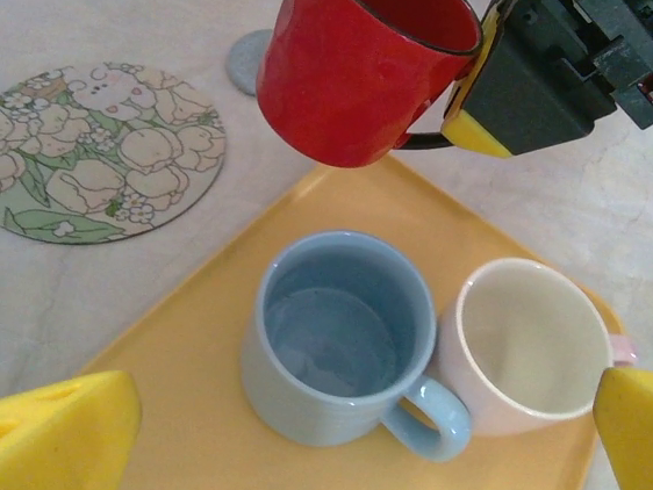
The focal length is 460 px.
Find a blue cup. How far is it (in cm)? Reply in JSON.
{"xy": [342, 332], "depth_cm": 29.7}
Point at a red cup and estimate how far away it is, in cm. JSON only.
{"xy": [375, 33], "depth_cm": 17.2}
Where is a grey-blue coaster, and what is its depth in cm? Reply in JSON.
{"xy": [246, 52], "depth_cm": 43.4}
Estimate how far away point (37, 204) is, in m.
0.307
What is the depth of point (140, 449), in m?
0.243
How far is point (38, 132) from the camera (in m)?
0.338
